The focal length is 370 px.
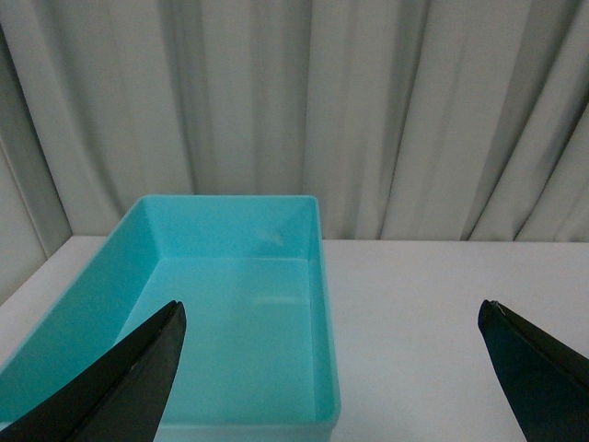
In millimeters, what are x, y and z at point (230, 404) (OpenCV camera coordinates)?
(-60, 168, 344)

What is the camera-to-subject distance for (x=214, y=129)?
1.587ft

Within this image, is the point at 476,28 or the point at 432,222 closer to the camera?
the point at 476,28

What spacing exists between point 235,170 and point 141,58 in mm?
178

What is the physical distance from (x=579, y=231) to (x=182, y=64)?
63.4cm

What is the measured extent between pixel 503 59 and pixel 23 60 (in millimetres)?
562

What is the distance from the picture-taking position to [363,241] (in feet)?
1.936

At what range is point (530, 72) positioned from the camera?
1.455 ft

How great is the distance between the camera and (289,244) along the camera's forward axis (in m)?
0.521

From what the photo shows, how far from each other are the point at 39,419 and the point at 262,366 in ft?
1.115

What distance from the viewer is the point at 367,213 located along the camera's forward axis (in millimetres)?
558

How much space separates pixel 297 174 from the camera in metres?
0.530

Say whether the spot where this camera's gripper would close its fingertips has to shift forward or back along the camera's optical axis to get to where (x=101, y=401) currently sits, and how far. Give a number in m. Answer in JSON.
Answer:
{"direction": "back", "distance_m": 0.037}

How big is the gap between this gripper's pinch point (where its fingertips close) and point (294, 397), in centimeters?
28.7

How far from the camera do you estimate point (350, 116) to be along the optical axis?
470 millimetres

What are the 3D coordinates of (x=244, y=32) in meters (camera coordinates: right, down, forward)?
(-0.056, -0.219, 0.413)

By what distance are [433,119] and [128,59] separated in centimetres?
37.7

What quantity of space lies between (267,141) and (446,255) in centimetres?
32.0

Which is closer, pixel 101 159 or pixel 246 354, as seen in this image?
pixel 246 354

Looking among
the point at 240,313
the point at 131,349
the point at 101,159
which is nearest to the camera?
the point at 131,349

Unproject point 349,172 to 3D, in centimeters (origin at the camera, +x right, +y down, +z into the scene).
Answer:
(7.8, -7.6, 51.9)

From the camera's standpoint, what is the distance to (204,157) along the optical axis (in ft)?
1.694

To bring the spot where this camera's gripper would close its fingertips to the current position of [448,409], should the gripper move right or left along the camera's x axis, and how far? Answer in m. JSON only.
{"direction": "right", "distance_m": 0.138}

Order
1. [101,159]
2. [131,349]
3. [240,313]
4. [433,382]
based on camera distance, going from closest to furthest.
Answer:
[131,349] < [433,382] < [240,313] < [101,159]

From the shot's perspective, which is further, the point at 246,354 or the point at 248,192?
the point at 248,192

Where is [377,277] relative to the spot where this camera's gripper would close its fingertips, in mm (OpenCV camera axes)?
(107, 50, 409)

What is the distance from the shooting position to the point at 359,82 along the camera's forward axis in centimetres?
44.6
